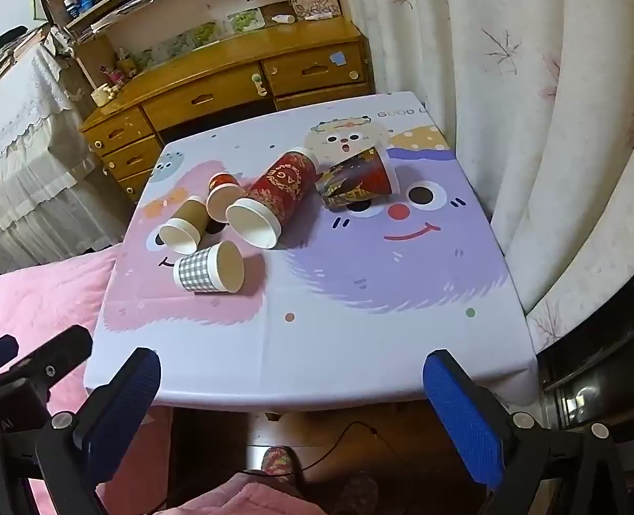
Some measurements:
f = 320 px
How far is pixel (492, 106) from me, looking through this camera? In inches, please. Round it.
Pixel (492, 106) appears at a camera distance of 16in.

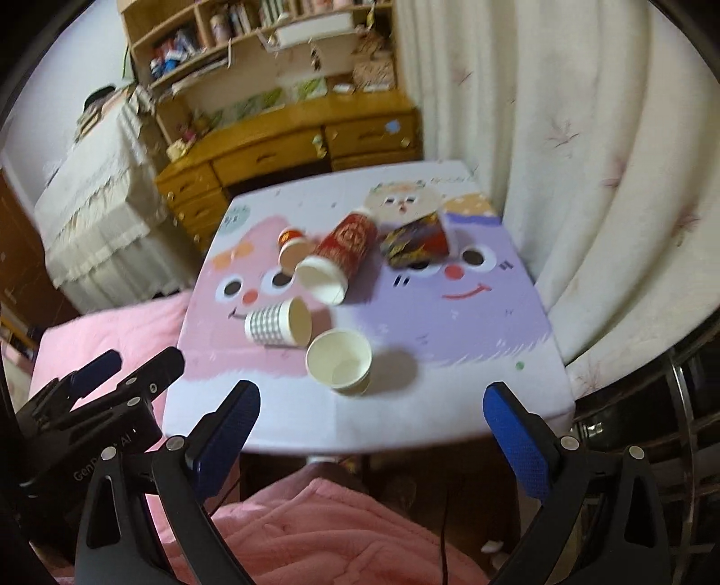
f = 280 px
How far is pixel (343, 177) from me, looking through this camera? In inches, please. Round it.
Pixel (343, 177) appears at a camera distance of 30in.

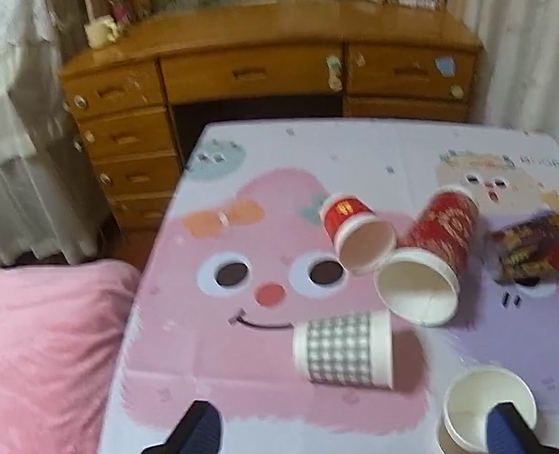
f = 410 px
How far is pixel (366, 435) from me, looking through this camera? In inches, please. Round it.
Pixel (366, 435) appears at a camera distance of 14in.

